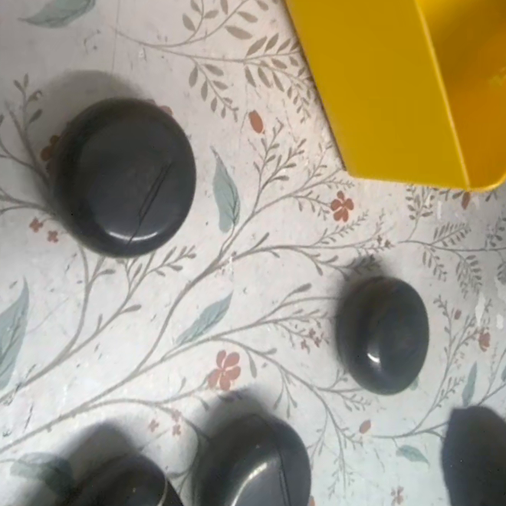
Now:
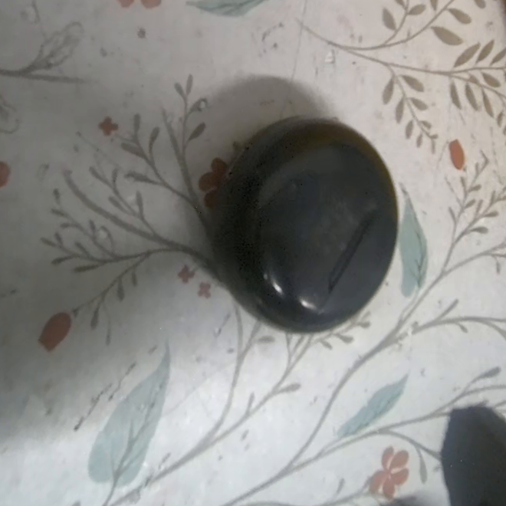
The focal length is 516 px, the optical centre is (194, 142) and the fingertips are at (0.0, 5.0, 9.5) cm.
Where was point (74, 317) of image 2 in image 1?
out of view
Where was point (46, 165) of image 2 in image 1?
out of view
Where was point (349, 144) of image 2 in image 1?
[149, 113]
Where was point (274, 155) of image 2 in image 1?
[90, 126]
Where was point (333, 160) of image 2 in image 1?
[136, 126]
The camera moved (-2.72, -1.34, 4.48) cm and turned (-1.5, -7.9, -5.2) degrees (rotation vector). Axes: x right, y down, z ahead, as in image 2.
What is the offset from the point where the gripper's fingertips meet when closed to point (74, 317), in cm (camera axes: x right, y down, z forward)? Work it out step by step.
Match in image 1: out of view, so can't triangulate
Depth by eye ≈ 11.5 cm
Right of the camera ≈ -2.7 cm
Down from the camera ≈ 3.7 cm
From the fingertips = (right, down, depth) - fingertips = (-2.7, 3.7, 11.5) - (0.0, 5.0, 9.5) = (-2.7, -1.3, 2.0) cm
Between the fingers? no
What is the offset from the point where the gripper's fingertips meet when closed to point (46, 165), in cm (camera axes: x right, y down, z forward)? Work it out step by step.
Match in image 1: out of view, so can't triangulate
Depth by eye ≈ 11.1 cm
Right of the camera = (x - centre x) · depth / focal length = (46 - 194) · 11.1 / 516 = -3.2 cm
Down from the camera = (y - centre y) · depth / focal length = (165 - 142) · 11.1 / 516 = 0.5 cm
From the fingertips = (right, down, depth) - fingertips = (-3.2, 0.5, 11.1) - (0.0, 5.0, 9.5) = (-3.2, -4.5, 1.6) cm
Between the fingers? no
